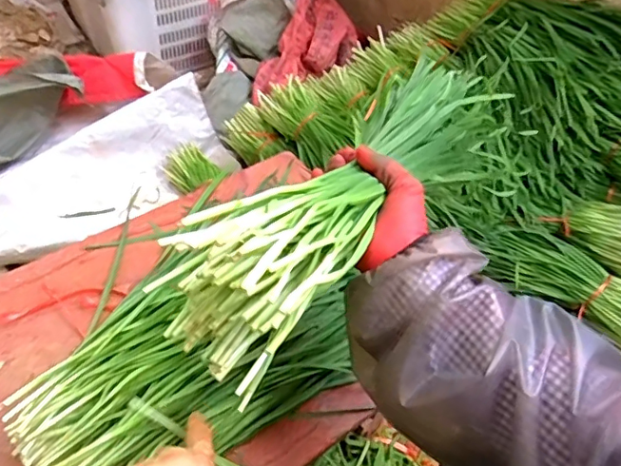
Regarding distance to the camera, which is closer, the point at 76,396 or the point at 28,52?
the point at 76,396

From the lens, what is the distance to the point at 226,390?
52.4 centimetres

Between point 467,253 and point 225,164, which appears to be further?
point 225,164

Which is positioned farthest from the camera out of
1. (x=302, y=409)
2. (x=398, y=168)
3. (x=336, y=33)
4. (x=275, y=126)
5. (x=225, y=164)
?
(x=336, y=33)

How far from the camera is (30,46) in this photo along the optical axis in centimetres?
149.6

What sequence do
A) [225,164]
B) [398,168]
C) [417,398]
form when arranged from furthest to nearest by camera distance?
[225,164] → [398,168] → [417,398]

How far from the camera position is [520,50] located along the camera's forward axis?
1068mm

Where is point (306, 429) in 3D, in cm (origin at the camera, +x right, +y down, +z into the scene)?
(-0.4, 20.4, 56.7)

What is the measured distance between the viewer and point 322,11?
1521 millimetres

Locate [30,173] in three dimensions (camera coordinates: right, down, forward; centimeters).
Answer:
(-60.2, -12.8, 117.5)

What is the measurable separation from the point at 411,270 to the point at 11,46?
148.8 cm

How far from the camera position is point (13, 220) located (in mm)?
1096

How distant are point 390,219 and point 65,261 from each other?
427mm

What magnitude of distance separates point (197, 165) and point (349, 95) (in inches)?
14.72

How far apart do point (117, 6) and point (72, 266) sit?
853 mm

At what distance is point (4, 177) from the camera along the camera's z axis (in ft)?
3.803

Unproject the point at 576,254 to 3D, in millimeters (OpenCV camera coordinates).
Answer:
(462, 37, 946)

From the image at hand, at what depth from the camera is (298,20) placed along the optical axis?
137.4cm

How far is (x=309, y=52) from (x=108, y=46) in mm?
519

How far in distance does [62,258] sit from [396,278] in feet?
1.475

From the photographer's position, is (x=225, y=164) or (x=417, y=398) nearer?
(x=417, y=398)

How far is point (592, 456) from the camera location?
0.344 metres

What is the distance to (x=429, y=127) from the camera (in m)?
0.539
